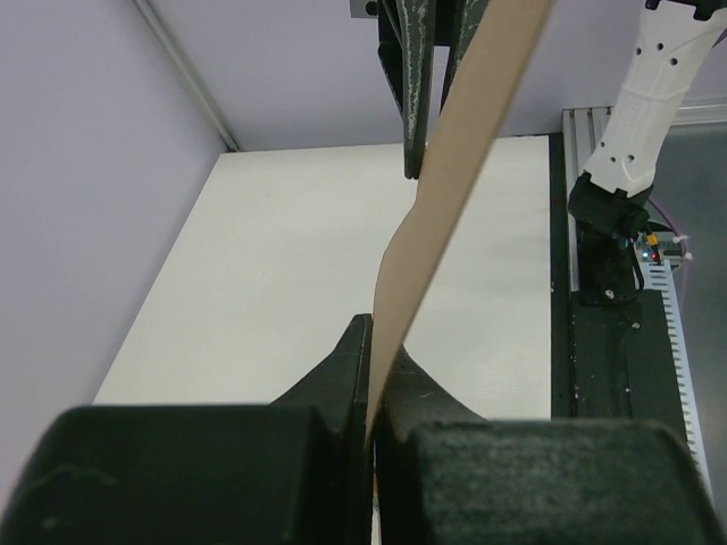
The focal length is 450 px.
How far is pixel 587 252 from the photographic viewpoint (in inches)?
24.74

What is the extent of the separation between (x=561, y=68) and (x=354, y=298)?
1.755ft

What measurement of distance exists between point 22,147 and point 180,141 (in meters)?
0.321

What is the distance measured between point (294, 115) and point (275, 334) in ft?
1.665

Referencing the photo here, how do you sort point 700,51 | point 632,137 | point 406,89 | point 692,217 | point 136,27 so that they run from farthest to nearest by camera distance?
point 136,27 > point 692,217 > point 632,137 > point 700,51 > point 406,89

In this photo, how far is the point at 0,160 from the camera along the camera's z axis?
0.596 m

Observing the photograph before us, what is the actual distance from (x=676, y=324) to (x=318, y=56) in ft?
2.412

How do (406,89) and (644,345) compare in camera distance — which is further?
(644,345)

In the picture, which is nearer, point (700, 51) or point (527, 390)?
point (700, 51)

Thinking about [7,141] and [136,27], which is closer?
[7,141]

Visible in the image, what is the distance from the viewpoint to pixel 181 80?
0.904 metres

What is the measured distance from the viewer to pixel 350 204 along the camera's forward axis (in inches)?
32.75

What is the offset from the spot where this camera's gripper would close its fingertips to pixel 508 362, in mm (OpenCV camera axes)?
(186, 101, 446)

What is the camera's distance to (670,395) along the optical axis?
51.9cm

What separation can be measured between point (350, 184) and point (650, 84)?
0.531 metres

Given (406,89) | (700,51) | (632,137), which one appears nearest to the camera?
(406,89)

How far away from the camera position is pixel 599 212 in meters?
0.543

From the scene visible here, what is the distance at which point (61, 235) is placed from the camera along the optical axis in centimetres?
67.7

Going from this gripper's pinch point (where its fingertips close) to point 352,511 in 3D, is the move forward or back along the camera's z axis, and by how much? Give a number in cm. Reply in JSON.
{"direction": "back", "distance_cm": 8.2}

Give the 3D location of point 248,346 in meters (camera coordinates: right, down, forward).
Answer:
(-0.194, 0.118, 0.710)

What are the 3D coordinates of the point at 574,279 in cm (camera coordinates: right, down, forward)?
(29.4, 1.0, 63.4)

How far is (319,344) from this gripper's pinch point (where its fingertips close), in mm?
545

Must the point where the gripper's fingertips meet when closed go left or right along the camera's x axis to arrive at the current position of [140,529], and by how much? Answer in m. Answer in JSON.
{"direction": "left", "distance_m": 0.016}

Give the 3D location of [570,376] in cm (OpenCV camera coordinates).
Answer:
(25.9, 13.3, 56.7)

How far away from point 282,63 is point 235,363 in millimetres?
579

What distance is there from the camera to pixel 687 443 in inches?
19.23

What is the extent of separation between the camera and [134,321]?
80.4 centimetres
